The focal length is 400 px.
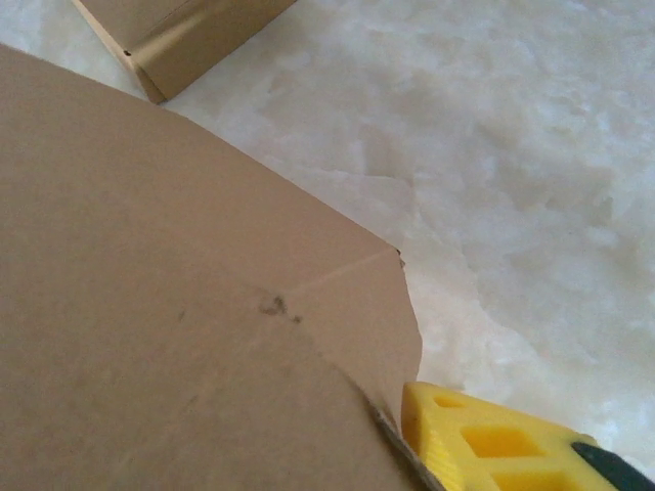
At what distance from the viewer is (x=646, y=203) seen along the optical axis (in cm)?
24.8

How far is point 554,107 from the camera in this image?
268 millimetres

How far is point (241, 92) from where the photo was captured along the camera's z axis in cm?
29.0

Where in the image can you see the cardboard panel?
(154,338)

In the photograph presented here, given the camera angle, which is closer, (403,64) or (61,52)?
(403,64)

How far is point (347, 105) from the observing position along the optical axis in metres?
0.281

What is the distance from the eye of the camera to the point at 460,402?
0.260 feet

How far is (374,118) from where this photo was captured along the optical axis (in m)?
0.277

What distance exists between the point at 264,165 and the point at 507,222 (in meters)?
0.162

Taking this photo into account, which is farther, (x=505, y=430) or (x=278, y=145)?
(x=278, y=145)

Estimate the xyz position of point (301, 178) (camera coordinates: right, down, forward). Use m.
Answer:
(-0.018, -0.048, 0.270)

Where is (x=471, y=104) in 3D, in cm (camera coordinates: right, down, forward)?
(9.8, -9.9, 27.3)

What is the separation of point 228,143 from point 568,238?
231mm

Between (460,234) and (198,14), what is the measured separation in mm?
218

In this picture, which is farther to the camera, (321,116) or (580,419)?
(321,116)

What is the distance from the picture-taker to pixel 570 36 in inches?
10.99

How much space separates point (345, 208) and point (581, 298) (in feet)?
0.501

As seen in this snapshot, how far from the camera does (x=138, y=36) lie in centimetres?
24.5
